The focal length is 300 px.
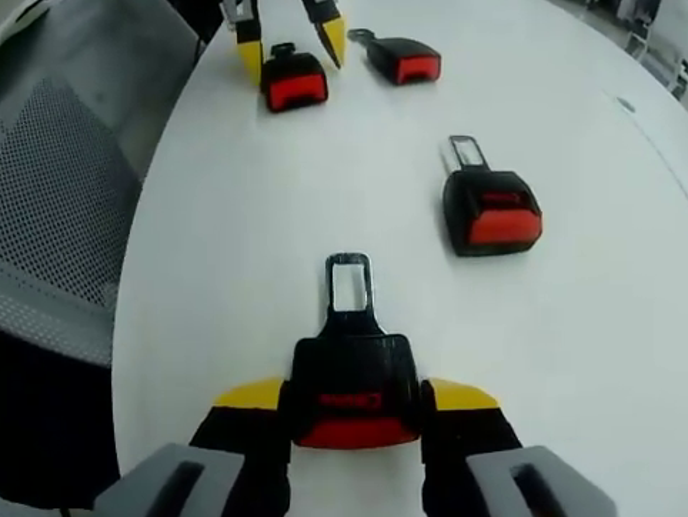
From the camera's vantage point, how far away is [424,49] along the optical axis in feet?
0.75

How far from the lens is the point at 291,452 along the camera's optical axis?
117 mm

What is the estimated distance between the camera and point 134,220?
0.18 metres

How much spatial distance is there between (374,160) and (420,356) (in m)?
0.13

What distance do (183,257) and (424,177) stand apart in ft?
0.54

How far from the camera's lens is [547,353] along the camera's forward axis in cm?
13.4

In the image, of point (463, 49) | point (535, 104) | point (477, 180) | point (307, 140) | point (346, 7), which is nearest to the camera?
point (477, 180)

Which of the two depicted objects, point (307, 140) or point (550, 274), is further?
point (307, 140)

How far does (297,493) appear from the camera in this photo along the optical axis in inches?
4.19

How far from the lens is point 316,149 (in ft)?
0.69

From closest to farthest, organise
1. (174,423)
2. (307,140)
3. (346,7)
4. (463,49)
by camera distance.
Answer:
(174,423) → (307,140) → (463,49) → (346,7)

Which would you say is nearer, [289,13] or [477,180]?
[477,180]

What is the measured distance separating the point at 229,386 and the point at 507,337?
144 mm

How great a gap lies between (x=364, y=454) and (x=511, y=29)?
642 millimetres

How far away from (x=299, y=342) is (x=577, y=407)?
158mm

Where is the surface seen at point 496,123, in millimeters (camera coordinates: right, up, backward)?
(139, 123, -234)

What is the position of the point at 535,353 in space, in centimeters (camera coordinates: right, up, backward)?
(10.4, -5.1, -13.5)

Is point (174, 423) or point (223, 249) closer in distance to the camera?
point (174, 423)

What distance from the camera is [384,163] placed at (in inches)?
7.94

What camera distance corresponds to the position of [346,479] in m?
0.11

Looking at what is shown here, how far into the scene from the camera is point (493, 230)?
0.483ft

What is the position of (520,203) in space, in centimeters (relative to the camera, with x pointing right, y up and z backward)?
(9.6, 3.0, -14.4)

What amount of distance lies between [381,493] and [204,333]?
0.12m
